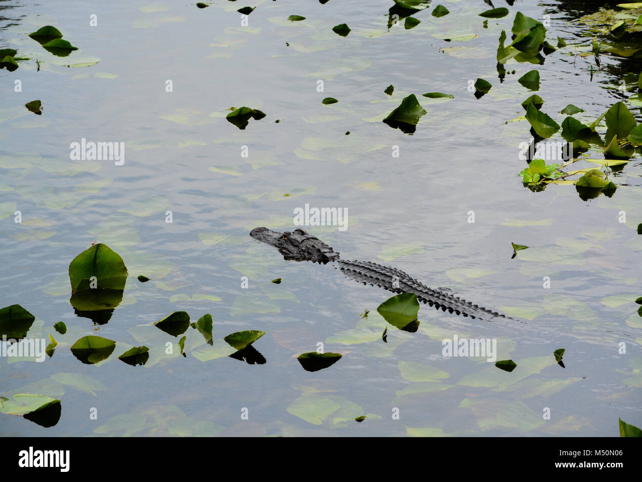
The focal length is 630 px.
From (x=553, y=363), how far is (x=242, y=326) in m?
1.80

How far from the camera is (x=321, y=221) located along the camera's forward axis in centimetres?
496

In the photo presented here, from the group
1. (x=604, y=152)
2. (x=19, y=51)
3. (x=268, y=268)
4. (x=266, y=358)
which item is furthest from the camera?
(x=19, y=51)

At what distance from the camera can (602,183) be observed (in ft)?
16.9

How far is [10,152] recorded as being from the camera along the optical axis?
5561 millimetres

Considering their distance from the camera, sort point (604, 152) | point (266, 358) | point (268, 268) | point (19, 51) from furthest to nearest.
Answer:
point (19, 51)
point (604, 152)
point (268, 268)
point (266, 358)

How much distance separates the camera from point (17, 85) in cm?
671

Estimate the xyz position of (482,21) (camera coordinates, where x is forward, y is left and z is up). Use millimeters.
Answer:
(8548, -2205, 2992)

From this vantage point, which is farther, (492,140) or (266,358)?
(492,140)

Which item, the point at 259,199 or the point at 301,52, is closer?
the point at 259,199

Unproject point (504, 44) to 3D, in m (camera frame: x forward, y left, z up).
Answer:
(7.68, -2.25, 2.40)

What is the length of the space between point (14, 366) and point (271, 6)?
7.04 meters

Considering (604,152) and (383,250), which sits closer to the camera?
(383,250)

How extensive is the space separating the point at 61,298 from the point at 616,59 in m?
6.55

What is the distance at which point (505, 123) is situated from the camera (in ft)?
20.2

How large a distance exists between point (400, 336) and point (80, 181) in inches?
121

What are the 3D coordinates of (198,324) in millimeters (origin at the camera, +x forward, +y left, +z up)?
(3656, 717, -487)

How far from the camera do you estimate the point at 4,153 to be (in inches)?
218

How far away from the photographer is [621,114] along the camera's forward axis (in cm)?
554

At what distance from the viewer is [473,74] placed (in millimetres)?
7091

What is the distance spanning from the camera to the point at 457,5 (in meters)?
9.11

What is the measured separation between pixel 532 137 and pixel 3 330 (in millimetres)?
4724

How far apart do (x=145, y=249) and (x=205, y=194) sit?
0.87 m
